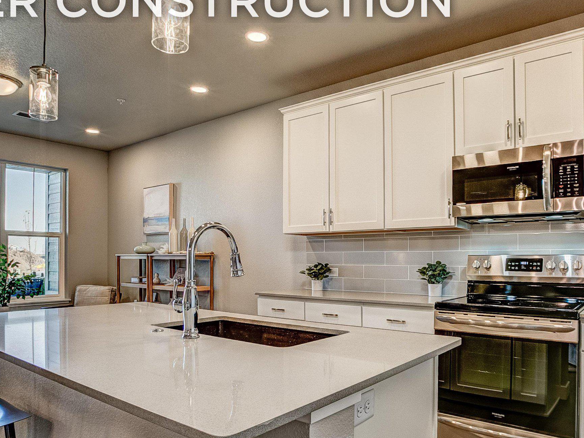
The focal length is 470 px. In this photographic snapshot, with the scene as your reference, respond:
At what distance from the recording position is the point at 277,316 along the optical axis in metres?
3.62

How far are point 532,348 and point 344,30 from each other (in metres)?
2.15

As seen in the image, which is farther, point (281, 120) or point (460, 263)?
point (281, 120)

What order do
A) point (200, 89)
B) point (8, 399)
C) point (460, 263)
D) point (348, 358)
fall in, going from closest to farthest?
point (348, 358) → point (8, 399) → point (460, 263) → point (200, 89)

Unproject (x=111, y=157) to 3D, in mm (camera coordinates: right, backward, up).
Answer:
(-2431, -6360, 815)

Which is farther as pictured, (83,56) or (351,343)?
(83,56)

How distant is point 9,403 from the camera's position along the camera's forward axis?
1.92 m

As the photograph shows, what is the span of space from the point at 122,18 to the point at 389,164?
1.92m

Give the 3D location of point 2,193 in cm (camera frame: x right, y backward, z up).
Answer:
(-334, -542, 28)

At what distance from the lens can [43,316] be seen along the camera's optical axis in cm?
223

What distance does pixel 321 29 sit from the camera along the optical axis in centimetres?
303

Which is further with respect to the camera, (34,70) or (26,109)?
(26,109)

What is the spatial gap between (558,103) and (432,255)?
1230 millimetres

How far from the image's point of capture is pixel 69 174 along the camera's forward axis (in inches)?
235

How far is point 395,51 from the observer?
11.0 feet

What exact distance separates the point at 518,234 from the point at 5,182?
5.38 m

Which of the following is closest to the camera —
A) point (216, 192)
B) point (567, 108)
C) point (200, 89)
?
point (567, 108)

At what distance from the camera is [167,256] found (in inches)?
203

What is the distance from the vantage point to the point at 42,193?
5793mm

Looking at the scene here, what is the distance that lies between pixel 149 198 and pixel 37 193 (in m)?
1.44

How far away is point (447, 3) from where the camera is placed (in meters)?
2.74

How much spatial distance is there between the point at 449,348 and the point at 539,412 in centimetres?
121

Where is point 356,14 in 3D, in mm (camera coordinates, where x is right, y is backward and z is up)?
(376, -2871, 1193)
